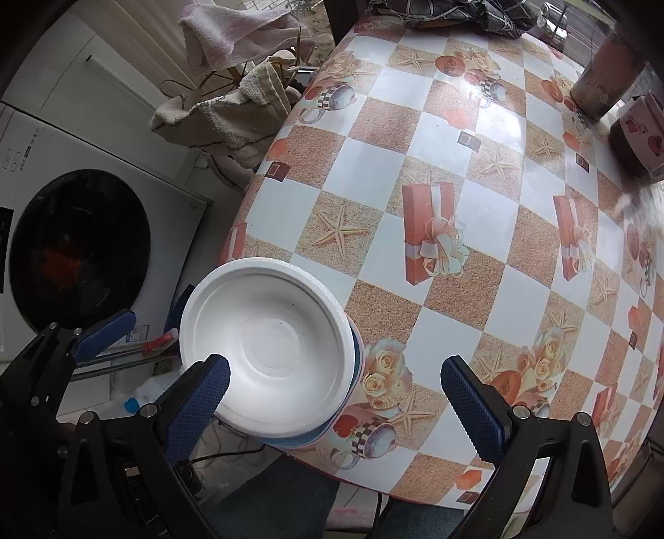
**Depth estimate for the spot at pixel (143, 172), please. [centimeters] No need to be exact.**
51

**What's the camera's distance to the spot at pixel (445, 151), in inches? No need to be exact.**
8

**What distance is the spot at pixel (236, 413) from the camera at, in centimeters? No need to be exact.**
17

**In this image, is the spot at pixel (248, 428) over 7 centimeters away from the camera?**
Yes

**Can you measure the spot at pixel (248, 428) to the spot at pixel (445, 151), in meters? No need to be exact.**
0.30

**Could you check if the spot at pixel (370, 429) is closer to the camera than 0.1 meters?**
No

